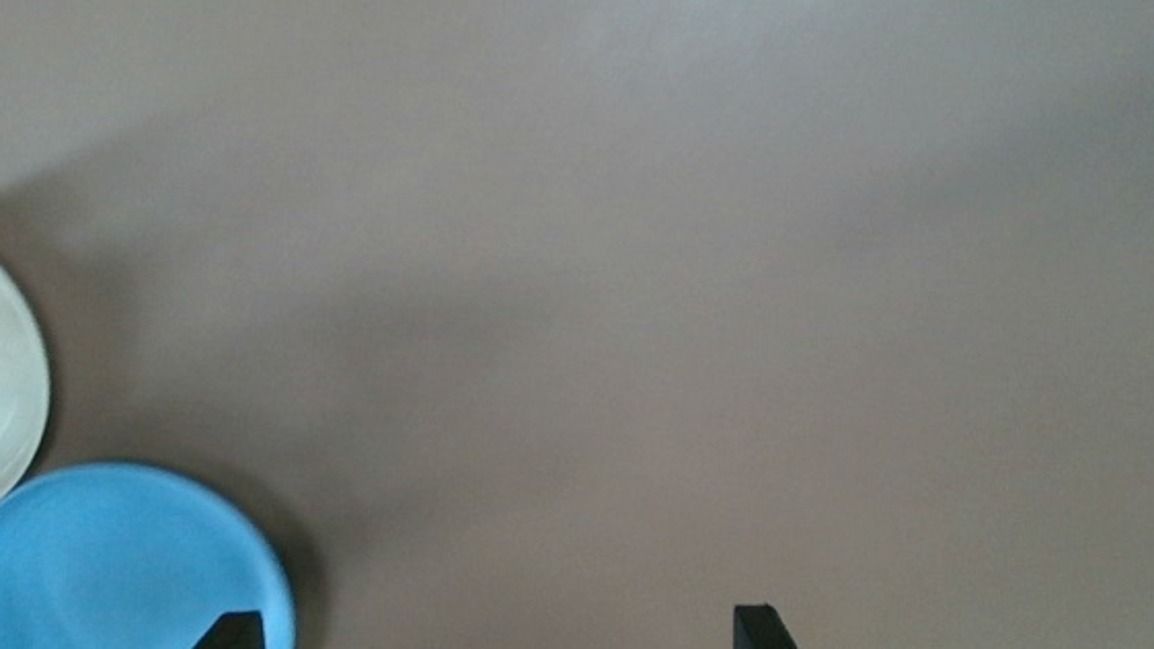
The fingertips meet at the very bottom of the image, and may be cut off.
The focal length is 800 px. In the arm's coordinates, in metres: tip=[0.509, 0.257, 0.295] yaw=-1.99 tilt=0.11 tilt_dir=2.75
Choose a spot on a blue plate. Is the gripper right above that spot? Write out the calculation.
Blue plate: pixel (109, 596)
Where the gripper would land: (529, 320)
Gap right in the image ~ -0.255 m
Gap up in the image ~ -0.164 m
Image right, in the arm's axes = (cos(yaw), sin(yaw)) = (cos(-1.99), sin(-1.99)) = (-0.407, -0.913)
Image up, in the arm's axes = (-sin(yaw), cos(yaw)) = (0.913, -0.407)
Move = gap right * image right + gap up * image up = -0.255 * (-0.407, -0.913) + (-0.164) * (0.913, -0.407) = (-0.046, 0.300) m
Goal = tip + move = (0.509, 0.257) + (-0.046, 0.300) = (0.463, 0.557) m
Distance to move = sqrt((-0.046)**2 + 0.300**2) = 0.304 m
Lined up (within 0.02 m)? 0.304 >= 0.02, so no
